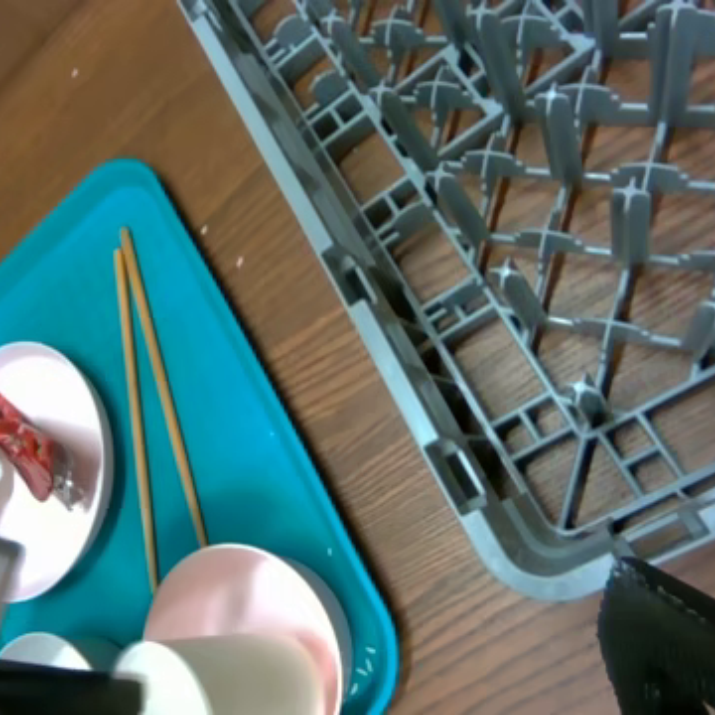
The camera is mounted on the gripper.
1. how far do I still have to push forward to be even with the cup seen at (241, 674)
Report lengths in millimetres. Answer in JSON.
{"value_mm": 131}
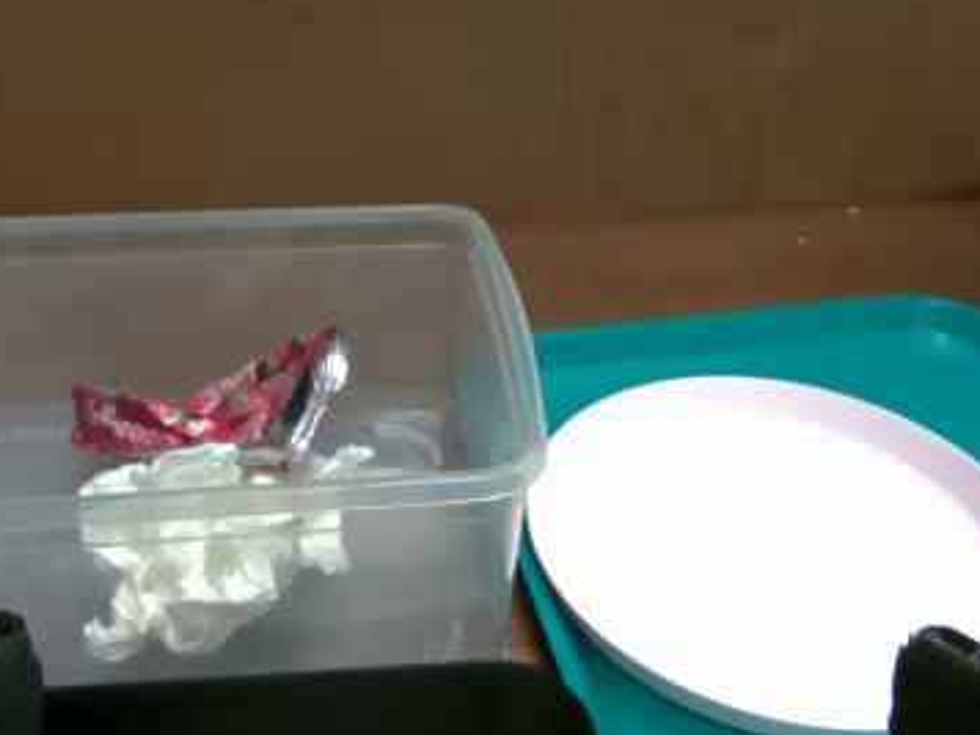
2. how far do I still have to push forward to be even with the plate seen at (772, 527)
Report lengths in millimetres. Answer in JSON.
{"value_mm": 210}
